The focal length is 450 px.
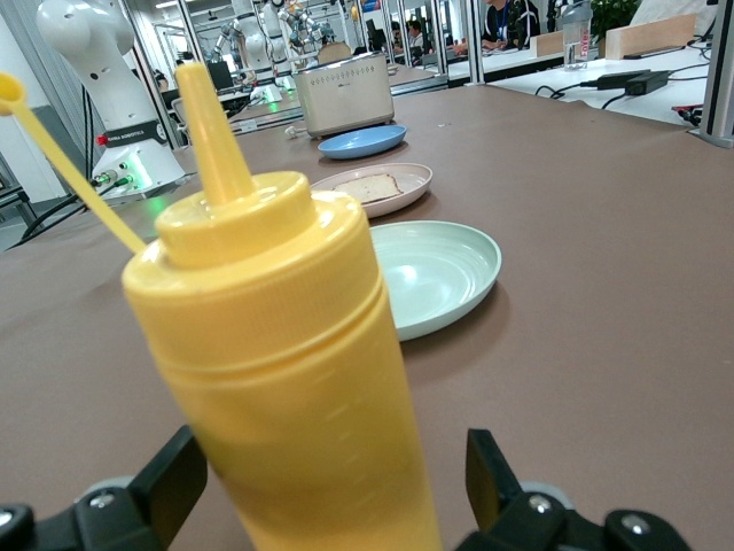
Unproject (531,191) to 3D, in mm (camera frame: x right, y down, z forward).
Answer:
(204, -109, 558)

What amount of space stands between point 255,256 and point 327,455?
0.051m

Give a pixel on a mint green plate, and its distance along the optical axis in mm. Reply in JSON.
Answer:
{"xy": [442, 270], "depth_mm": 404}

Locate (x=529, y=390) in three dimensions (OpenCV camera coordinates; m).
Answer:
(0.095, 0.068, 0.264)

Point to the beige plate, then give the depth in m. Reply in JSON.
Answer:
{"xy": [407, 189], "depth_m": 0.623}

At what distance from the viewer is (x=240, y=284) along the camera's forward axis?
0.084 metres

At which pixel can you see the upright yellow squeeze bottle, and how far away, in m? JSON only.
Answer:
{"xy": [287, 369], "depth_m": 0.092}

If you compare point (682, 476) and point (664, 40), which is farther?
point (664, 40)

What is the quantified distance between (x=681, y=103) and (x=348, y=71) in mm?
746

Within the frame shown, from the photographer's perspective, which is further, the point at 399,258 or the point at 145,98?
the point at 145,98

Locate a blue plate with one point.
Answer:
(362,140)

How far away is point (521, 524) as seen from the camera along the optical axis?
0.098 m

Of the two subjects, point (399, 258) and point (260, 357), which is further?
point (399, 258)

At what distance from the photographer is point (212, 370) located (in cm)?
9.2

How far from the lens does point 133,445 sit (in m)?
0.290

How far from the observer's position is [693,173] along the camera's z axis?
1.655 feet

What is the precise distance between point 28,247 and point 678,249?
0.995 metres

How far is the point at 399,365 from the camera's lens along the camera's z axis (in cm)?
12.1

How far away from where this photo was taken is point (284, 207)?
0.095 meters

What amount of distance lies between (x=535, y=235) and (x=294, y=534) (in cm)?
39.2

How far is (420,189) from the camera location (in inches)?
22.88
